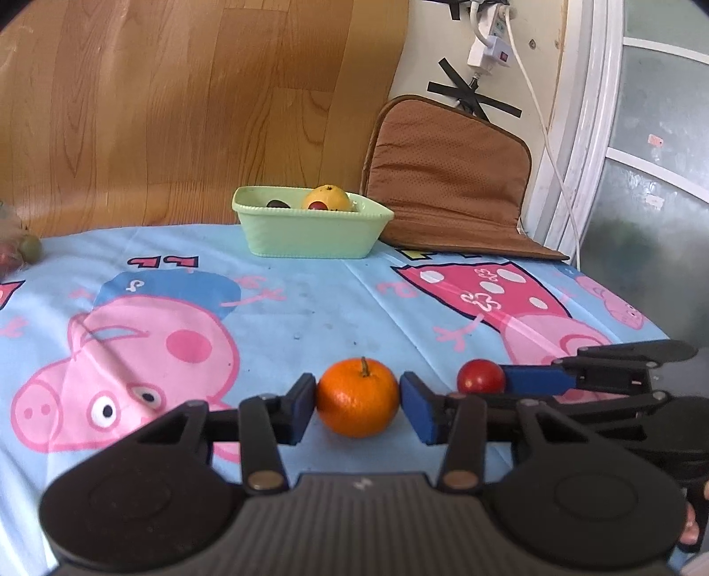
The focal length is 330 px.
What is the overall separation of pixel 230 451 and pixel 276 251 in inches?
8.91

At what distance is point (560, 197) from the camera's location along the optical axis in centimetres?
62.1

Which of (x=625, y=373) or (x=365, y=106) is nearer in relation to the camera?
(x=625, y=373)

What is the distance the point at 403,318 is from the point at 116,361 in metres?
0.208

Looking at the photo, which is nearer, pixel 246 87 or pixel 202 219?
pixel 246 87

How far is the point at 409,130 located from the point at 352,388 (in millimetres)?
463

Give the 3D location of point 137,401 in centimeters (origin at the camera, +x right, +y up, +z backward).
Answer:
(-11.3, -4.8, -13.2)

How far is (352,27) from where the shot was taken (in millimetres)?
340

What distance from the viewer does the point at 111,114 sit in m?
0.297

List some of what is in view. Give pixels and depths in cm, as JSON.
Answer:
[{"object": "yellow-orange fruit", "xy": [326, 198], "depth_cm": 39.8}]

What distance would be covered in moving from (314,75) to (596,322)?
48.3 centimetres

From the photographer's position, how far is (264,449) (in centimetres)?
7.0

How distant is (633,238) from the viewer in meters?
0.465

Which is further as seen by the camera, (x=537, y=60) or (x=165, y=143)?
(x=537, y=60)

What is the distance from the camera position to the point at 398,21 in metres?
0.350

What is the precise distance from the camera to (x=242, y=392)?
165 millimetres

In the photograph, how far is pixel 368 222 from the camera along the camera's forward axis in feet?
1.076

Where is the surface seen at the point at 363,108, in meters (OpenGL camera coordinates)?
(0.001, 0.296, -0.436)
